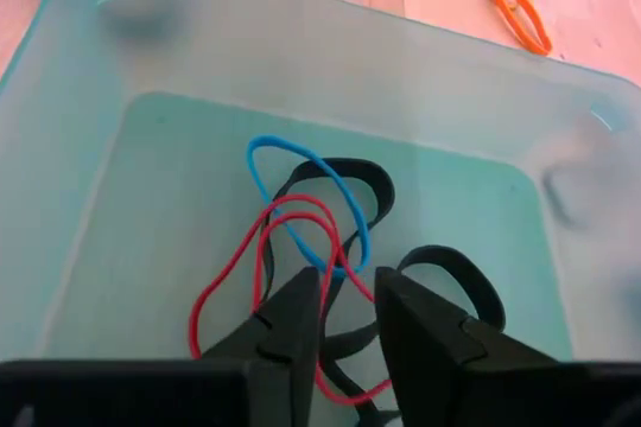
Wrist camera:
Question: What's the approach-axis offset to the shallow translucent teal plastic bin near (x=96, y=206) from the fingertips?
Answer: 0.058 metres

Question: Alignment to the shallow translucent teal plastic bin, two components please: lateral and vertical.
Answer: 0.100 metres to the left / 0.002 metres up

